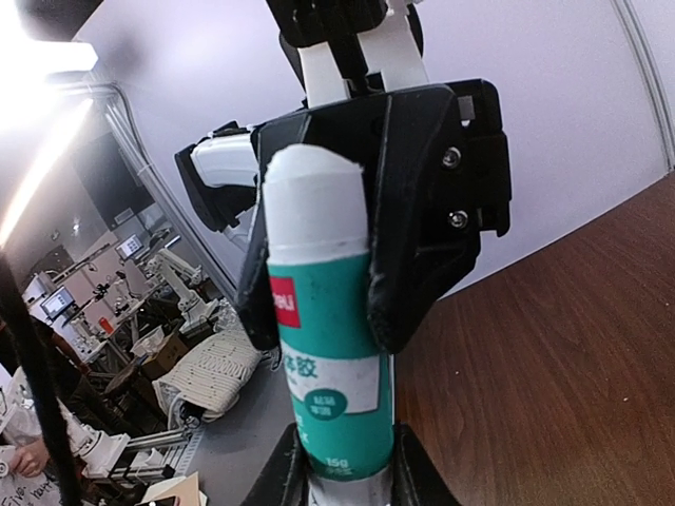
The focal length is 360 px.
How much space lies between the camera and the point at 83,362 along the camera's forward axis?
2322mm

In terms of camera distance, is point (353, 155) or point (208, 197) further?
point (208, 197)

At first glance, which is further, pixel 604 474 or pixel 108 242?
pixel 108 242

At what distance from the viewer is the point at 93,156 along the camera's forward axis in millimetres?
687

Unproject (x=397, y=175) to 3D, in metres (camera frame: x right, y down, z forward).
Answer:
(0.012, -0.017, 0.080)

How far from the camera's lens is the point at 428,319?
635 mm

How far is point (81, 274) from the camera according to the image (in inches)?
120.22

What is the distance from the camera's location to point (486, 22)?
50.2cm

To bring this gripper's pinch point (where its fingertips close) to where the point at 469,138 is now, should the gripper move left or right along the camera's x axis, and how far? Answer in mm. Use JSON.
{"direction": "right", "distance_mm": 45}

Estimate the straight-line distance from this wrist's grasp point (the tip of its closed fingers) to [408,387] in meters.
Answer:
0.459

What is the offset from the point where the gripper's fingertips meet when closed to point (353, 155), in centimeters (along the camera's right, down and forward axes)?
(0.2, -8.7, 2.7)

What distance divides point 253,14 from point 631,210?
778 millimetres

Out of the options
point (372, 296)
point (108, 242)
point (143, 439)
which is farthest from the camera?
point (108, 242)

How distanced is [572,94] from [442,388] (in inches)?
22.52

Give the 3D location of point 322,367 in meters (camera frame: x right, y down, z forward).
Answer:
(-0.004, 0.023, 0.068)

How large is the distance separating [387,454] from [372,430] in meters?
0.012

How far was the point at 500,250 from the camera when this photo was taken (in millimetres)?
643

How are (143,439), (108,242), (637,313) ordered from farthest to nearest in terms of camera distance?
1. (108,242)
2. (143,439)
3. (637,313)

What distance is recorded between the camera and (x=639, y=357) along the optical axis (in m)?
0.305

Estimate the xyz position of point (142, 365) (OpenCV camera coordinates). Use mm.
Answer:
(-1547, 887, 2381)

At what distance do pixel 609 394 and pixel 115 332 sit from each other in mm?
3769

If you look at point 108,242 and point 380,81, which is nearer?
point 380,81

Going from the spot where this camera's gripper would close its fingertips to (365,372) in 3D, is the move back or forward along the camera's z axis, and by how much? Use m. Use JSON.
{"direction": "back", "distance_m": 0.023}

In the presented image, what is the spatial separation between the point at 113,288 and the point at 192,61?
141.59 inches

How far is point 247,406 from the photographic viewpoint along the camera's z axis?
699mm

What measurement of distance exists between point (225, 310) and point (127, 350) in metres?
2.753

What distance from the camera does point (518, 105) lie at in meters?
0.555
